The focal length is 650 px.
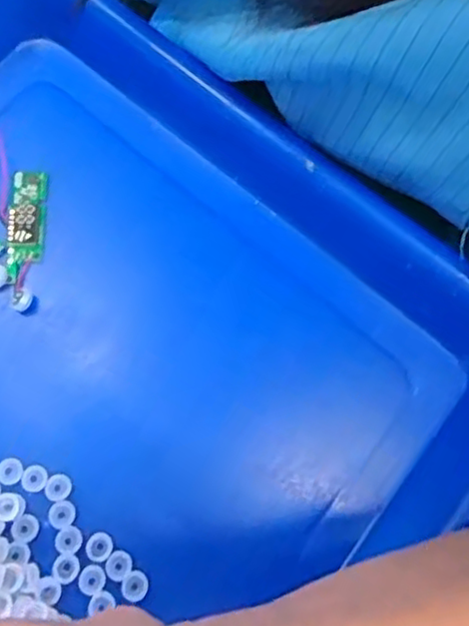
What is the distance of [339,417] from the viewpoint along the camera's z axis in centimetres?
24.6

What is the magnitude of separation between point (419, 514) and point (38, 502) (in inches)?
4.65

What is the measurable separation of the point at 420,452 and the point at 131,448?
0.111 m

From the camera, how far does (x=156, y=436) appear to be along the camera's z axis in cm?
26.8

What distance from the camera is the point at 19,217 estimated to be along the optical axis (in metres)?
0.227

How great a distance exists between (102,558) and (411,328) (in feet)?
0.424

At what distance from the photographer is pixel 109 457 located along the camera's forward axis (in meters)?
0.266

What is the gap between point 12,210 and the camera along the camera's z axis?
0.228 m

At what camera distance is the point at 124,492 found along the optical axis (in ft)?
0.860

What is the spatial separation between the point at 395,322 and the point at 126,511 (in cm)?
12.5

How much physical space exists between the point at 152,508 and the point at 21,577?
0.065 metres

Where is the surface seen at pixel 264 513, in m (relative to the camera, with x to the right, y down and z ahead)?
(0.011, 0.072, 0.249)

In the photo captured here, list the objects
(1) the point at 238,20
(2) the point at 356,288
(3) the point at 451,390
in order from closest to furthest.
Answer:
(1) the point at 238,20 → (3) the point at 451,390 → (2) the point at 356,288

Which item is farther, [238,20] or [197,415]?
[197,415]

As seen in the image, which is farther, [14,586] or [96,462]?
[96,462]

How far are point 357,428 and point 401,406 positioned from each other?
1.8 cm

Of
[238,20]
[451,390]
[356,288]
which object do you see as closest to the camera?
[238,20]

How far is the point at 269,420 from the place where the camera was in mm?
258

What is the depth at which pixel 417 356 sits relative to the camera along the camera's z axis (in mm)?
236

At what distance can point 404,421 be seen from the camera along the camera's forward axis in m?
0.231

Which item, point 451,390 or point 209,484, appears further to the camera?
point 209,484

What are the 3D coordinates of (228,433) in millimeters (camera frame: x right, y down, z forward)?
(-3, 46, 263)

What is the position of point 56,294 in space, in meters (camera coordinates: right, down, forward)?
(-0.075, -0.008, 0.271)
